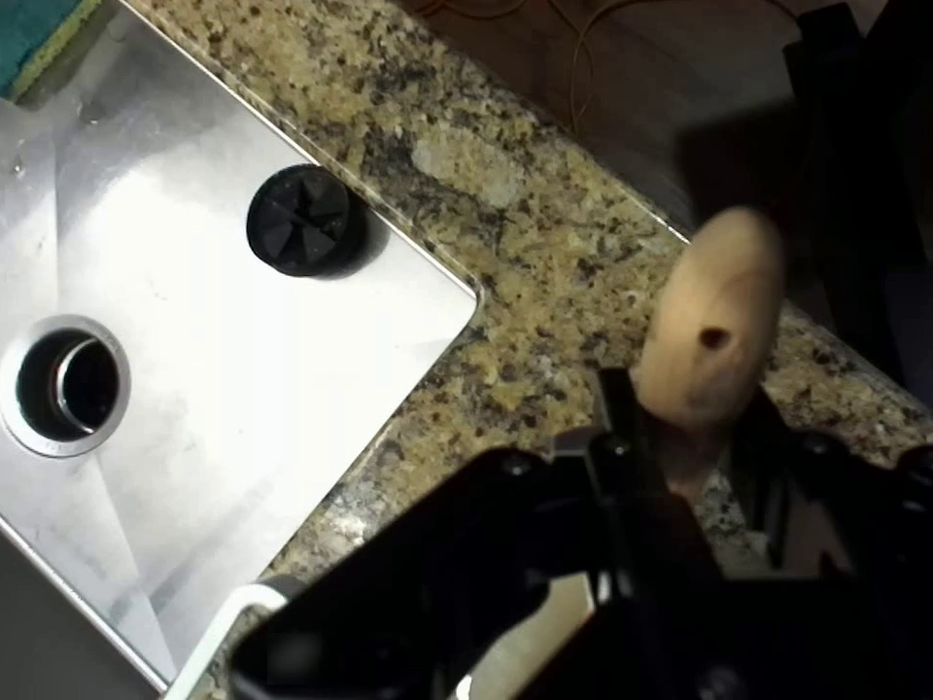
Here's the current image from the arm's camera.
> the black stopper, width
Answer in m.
0.09 meters.
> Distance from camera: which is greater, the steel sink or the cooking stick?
The steel sink.
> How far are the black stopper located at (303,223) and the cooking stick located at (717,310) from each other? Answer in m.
0.45 meters.
